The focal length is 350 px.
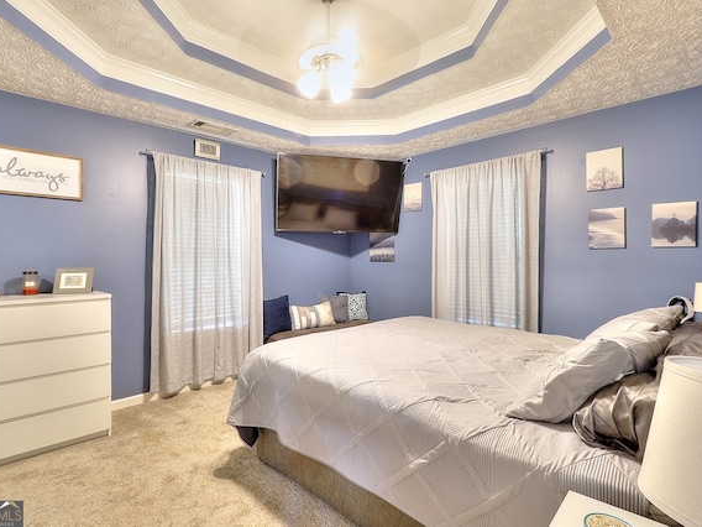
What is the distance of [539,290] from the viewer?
3.43 metres

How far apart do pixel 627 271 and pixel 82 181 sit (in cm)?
449

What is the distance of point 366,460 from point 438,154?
3.51 metres

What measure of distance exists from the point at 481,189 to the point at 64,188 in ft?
12.3

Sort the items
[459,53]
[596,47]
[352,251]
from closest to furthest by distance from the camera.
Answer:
[596,47], [459,53], [352,251]

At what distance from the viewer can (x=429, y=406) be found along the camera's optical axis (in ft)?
4.80

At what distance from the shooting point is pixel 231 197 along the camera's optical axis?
3.73 metres

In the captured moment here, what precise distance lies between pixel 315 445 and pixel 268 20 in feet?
8.81

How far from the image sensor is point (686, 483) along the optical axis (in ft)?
1.96

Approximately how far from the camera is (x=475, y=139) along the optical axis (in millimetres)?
3820

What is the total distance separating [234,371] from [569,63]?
12.9 feet

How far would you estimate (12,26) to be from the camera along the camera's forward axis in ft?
6.06

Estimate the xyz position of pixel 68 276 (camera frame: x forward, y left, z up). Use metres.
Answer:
(2.66, 2.18, -0.10)

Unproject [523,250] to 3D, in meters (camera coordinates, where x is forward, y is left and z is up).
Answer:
(3.41, -1.63, 0.12)

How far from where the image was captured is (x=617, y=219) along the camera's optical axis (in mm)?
2965

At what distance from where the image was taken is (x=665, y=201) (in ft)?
9.02

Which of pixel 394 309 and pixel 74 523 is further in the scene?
pixel 394 309

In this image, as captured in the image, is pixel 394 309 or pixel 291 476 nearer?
pixel 291 476

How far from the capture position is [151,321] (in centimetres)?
322

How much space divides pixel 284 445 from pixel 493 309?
8.33 ft

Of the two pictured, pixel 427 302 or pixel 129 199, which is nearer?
pixel 129 199

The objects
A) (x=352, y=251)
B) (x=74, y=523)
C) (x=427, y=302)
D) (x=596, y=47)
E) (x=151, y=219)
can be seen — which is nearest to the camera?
(x=74, y=523)

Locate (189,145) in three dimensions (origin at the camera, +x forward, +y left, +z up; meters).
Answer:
(3.48, 1.61, 1.17)
